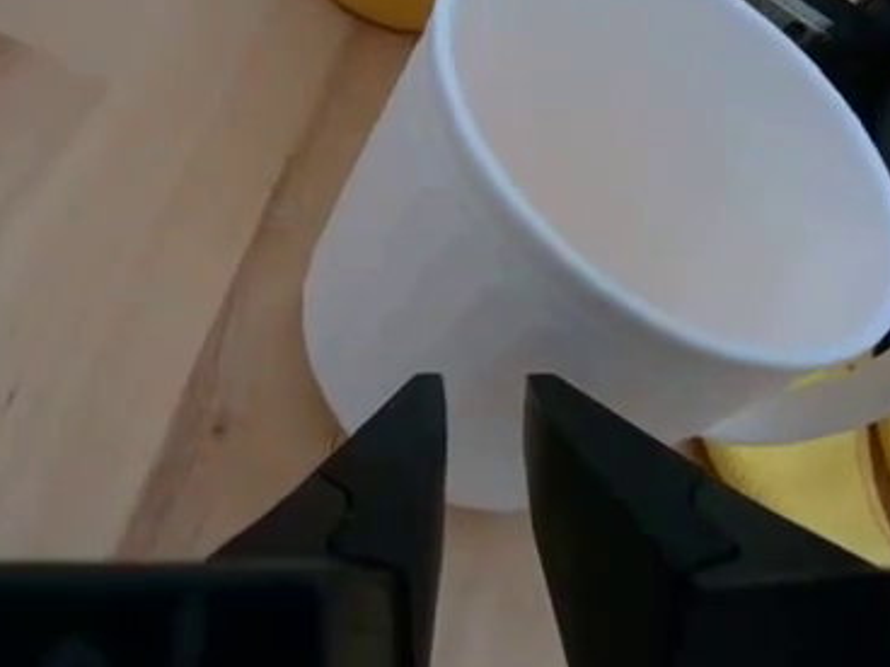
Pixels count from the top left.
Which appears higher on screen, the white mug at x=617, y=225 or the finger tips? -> the white mug at x=617, y=225
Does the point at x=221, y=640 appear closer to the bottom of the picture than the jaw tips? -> yes
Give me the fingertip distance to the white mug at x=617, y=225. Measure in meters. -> 0.079
